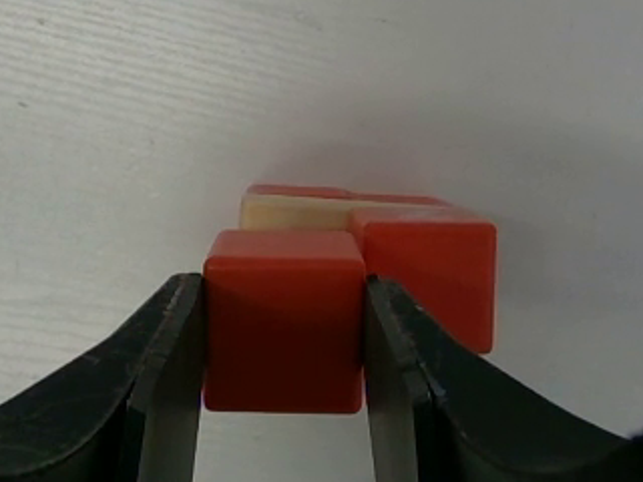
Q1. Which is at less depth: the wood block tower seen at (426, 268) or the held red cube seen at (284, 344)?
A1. The held red cube is nearer the lens.

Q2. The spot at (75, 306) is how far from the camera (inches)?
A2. That's 9.6 inches.

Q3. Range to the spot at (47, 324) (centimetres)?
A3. Its depth is about 24.3 centimetres.

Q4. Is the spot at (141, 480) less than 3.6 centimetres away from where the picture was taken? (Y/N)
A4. N

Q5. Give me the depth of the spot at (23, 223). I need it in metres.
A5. About 0.238 metres.

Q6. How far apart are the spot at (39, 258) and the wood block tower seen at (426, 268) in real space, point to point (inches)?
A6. Approximately 5.1 inches.

